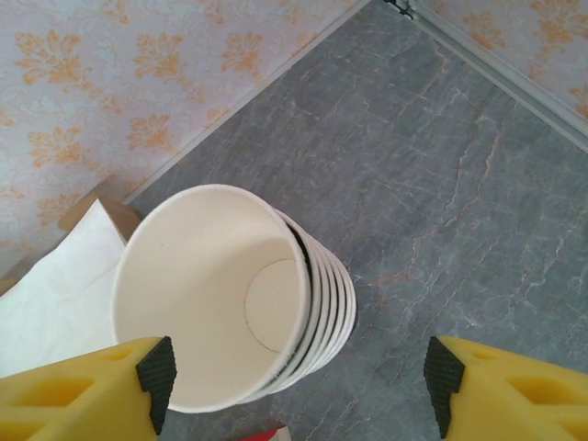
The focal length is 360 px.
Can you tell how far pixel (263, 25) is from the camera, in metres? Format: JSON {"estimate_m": 0.398}
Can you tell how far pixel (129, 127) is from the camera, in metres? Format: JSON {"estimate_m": 0.399}
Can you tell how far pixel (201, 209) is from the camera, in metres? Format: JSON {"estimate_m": 0.170}
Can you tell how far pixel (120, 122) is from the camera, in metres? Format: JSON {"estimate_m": 0.389}
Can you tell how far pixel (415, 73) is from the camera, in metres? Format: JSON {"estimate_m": 0.376}
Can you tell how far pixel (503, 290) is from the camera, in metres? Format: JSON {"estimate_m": 0.295}
